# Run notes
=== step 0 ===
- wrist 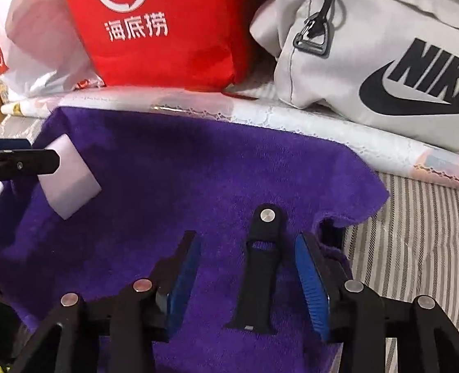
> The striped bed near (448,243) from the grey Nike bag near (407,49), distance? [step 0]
Straight line: 16.6 centimeters.
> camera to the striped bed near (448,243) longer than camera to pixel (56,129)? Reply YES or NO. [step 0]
NO
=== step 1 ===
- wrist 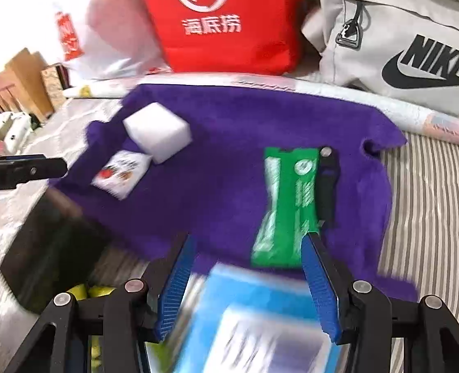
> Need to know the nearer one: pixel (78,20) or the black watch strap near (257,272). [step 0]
It's the black watch strap near (257,272).
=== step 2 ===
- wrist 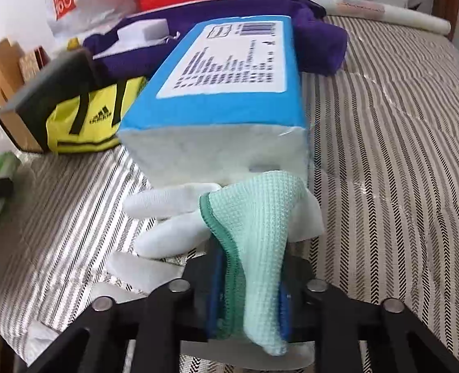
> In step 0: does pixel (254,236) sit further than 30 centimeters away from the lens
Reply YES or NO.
NO
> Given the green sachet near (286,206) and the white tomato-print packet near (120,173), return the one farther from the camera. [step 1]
The farther one is the white tomato-print packet.
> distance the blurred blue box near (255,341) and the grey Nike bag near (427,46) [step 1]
I get 32.6 centimeters.
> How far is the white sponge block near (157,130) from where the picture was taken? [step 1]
Around 28.0 centimeters.
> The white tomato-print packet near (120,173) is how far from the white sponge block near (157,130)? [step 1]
Just about 6.9 centimeters.
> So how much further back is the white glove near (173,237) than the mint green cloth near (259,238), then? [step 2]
By about 3.1 centimeters.
